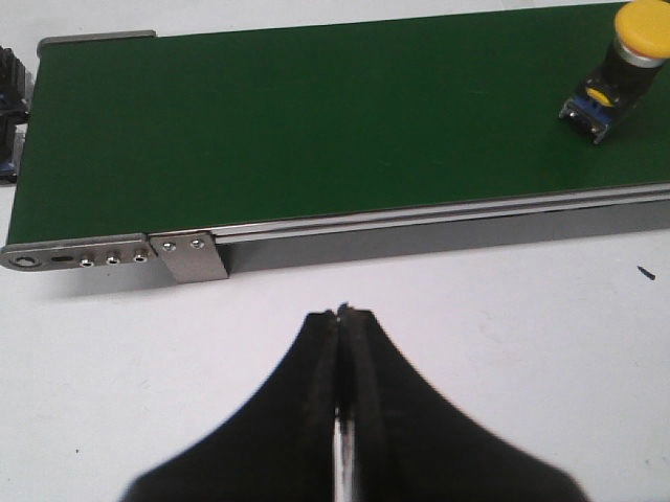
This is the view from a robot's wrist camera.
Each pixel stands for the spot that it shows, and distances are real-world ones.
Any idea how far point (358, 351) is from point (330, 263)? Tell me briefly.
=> That's roughly 27.0 cm.
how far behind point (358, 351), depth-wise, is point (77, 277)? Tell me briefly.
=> Point (77, 277) sits 26.0 cm further back.
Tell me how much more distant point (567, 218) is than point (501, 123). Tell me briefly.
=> Estimated 5.4 cm.
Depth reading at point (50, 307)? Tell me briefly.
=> Its depth is about 34.0 cm.
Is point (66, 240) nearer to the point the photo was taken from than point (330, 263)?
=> yes
